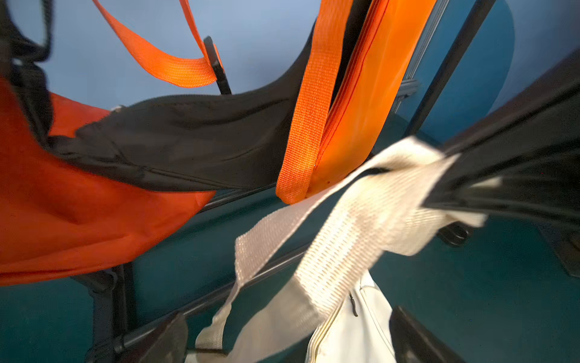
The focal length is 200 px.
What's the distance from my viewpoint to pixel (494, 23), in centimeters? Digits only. 49.2
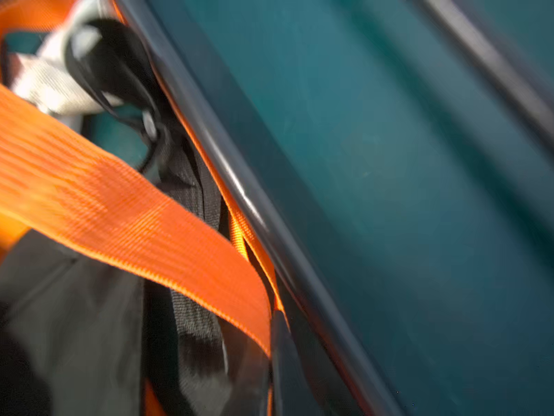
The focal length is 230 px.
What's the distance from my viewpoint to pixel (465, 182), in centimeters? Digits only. 16.3
